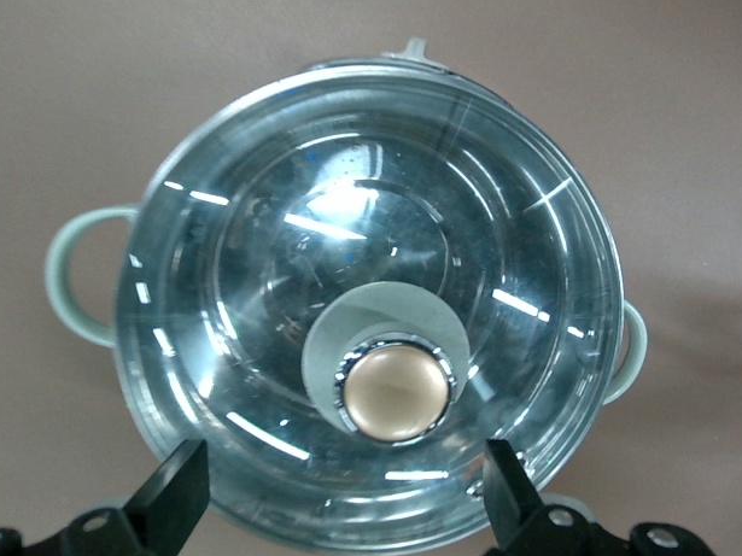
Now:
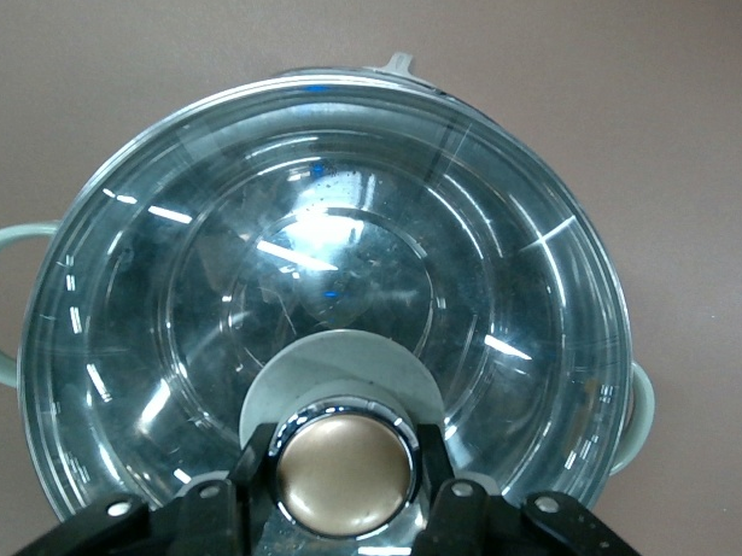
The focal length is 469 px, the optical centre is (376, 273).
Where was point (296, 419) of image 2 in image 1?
[351, 354]
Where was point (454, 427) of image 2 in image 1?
[475, 367]
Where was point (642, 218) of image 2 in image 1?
[638, 176]
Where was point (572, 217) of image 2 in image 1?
[569, 179]
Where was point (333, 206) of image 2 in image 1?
[357, 179]
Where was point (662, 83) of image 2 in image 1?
[656, 47]
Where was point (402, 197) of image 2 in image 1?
[418, 167]
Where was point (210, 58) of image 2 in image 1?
[235, 46]
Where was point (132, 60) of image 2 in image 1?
[163, 52]
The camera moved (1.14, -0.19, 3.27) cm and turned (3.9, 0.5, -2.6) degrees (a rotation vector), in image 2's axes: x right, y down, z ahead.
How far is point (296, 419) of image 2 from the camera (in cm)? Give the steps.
Same point in image 1: (351, 354)
Lens distortion: small
With the camera's turn undone = (351, 354) rotated by (-3.9, -0.5, 2.6) degrees = (342, 386)
Parallax in x = 342 - 296 = 46 px
Pixels from centre = 342 - 376 = -34 px
Depth = (focal length * move right - pixels from centre * move ahead) / parallax = (469 * 1.14 - (-34) * 3.27) / 46 = (534.66 - (-111.18)) / 46 = 645.84 / 46 = 14.0 cm
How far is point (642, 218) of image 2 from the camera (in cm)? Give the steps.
Same point in image 1: (638, 176)
Lens distortion: small
With the camera's turn undone = (638, 176) rotated by (-3.9, -0.5, 2.6) degrees = (633, 221)
Parallax in x = 633 - 642 = -9 px, too small to triangulate
Depth by eye ≈ 33.1 cm
